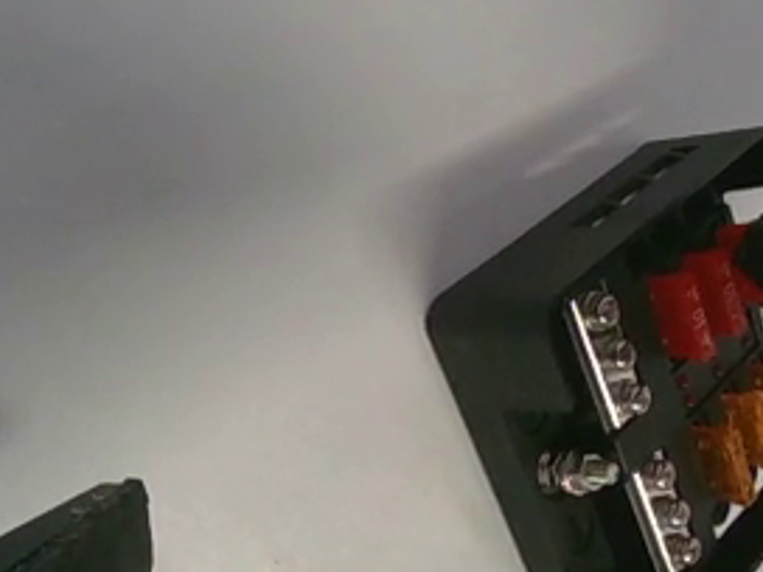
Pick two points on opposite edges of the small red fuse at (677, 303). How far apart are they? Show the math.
Actual size: about 1.9 cm
Endpoints: (669, 272), (693, 361)
Apparent size = sqrt((693 - 669)^2 + (361 - 272)^2) = 92 px
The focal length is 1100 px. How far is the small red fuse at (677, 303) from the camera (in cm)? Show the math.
Depth = focal length * actual size / apparent size = 1100 * 1.9 / 92 = 22.7 cm
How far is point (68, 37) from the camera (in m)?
0.166
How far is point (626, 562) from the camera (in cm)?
22.7
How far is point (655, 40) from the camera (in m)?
0.259
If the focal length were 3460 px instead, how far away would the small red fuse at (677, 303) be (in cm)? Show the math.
Depth = focal length * actual size / apparent size = 3460 * 1.9 / 92 = 71.5 cm
